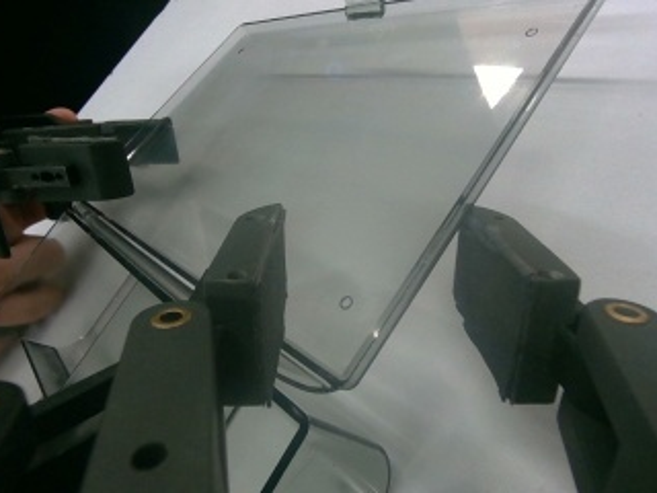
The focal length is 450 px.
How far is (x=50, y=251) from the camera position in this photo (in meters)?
0.203

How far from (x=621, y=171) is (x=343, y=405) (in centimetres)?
9.8

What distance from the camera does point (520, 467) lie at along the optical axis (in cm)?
9.7

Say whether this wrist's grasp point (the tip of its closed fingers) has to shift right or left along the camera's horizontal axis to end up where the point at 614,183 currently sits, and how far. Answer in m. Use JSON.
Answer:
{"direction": "right", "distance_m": 0.065}

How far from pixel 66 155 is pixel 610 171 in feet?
0.610

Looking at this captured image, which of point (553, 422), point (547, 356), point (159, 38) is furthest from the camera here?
point (159, 38)

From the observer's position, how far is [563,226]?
119 mm

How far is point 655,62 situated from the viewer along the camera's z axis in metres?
0.128

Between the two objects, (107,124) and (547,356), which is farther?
(107,124)

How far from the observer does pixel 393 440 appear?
115 millimetres

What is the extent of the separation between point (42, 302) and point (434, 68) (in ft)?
0.649

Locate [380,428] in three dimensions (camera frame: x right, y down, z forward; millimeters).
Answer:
(14, 48, 118)

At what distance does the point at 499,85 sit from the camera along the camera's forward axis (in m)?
0.139

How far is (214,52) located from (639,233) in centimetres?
29.7

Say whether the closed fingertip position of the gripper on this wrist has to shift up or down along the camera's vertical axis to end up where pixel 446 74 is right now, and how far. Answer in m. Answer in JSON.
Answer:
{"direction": "up", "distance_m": 0.068}

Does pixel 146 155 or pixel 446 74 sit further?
pixel 146 155

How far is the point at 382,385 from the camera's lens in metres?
0.124

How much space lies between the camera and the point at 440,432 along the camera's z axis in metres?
0.110

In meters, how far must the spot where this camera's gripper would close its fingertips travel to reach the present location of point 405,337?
0.027

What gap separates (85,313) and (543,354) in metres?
0.214

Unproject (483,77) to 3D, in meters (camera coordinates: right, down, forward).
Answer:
(0.052, -0.056, 0.146)

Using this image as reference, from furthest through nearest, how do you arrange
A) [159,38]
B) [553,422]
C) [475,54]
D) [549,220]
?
[159,38] > [475,54] > [549,220] > [553,422]

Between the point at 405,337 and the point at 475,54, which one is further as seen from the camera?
the point at 475,54

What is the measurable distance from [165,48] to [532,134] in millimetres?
374

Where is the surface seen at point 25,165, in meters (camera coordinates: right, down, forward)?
(-0.119, -0.032, 0.178)

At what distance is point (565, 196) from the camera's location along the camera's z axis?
0.123 metres

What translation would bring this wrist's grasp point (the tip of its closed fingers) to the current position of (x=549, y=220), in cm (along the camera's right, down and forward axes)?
(4.9, -1.4, 1.0)
